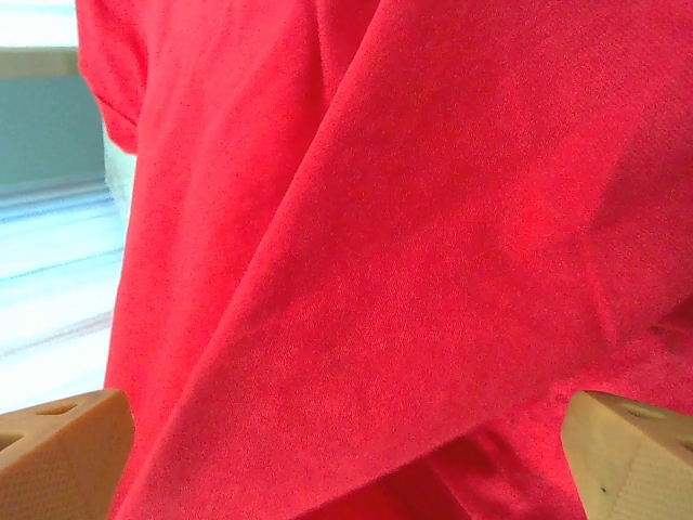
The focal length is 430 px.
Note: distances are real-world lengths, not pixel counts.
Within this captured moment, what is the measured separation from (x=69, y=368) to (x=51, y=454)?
720 mm

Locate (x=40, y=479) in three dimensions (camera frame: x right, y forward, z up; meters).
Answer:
(-0.049, 0.068, -0.036)

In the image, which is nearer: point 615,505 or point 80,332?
point 615,505

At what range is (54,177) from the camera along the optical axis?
0.75 meters

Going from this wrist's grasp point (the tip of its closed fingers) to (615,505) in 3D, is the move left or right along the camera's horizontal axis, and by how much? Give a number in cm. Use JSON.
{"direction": "right", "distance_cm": 4.9}

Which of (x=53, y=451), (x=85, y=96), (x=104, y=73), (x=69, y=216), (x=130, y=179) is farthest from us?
(x=69, y=216)

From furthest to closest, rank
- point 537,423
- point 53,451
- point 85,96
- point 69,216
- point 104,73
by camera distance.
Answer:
1. point 69,216
2. point 85,96
3. point 104,73
4. point 537,423
5. point 53,451

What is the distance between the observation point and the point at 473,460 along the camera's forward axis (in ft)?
0.57

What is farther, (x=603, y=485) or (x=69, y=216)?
(x=69, y=216)

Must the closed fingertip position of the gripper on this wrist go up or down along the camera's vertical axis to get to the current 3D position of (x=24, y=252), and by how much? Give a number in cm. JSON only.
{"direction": "up", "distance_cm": 4.1}

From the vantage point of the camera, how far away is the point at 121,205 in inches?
27.08

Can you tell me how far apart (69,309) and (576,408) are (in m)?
0.79

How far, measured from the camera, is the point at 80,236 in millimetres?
748

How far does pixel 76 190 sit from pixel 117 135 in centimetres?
44.6

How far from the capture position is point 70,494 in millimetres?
76

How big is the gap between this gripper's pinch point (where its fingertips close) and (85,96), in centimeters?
76.2

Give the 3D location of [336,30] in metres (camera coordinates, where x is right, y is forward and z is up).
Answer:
(-0.002, 0.126, 0.067)

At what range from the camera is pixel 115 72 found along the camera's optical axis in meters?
0.36

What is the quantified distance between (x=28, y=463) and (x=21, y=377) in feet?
2.40

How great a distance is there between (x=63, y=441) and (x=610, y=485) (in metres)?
0.10

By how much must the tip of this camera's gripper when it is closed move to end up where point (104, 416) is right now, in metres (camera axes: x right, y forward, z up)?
(-0.049, -0.009, 0.002)

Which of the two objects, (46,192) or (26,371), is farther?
(46,192)

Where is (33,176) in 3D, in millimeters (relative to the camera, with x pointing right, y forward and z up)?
(-535, 727, 140)

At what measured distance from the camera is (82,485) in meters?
0.08

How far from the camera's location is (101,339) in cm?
70.0

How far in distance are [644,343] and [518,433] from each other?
0.06 metres

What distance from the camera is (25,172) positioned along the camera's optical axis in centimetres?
71.6
